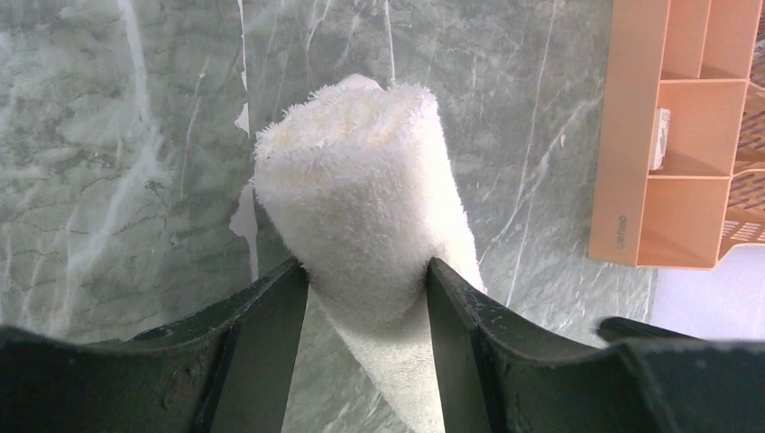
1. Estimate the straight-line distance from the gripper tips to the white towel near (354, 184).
1.8 inches
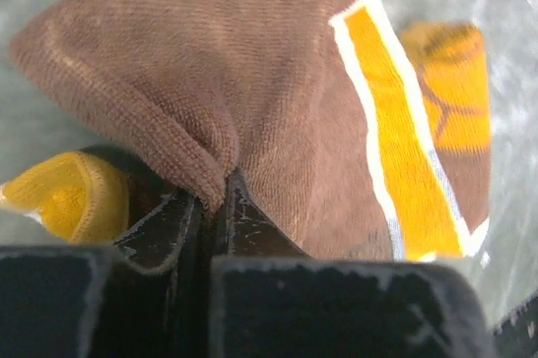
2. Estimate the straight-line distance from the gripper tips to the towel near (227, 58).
1.6 inches
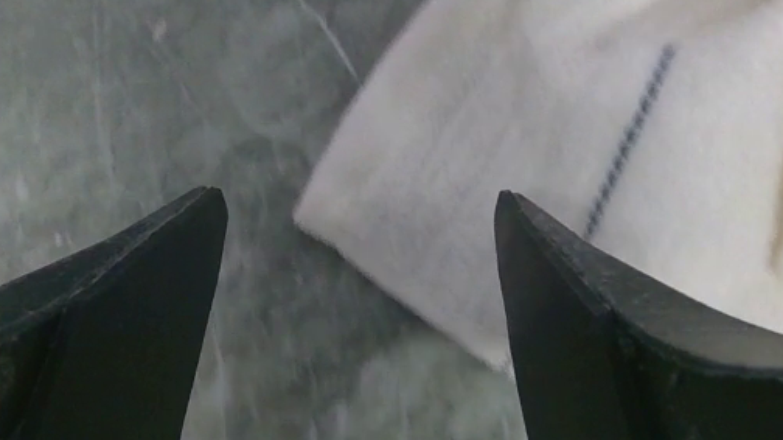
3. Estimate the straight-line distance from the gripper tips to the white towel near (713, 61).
3.6 inches
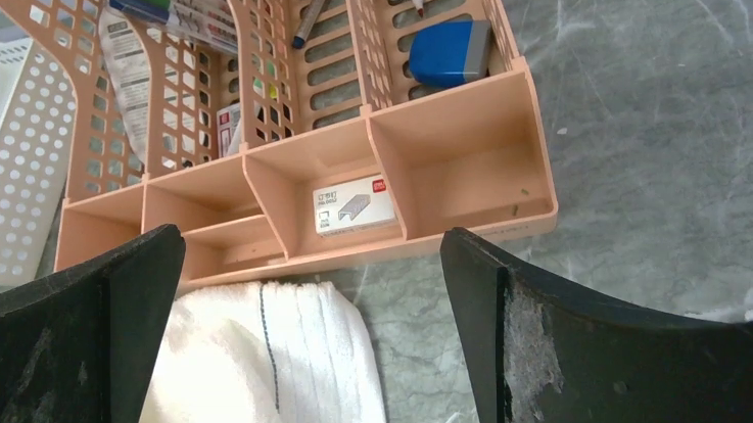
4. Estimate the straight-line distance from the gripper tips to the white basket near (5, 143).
16.0 inches
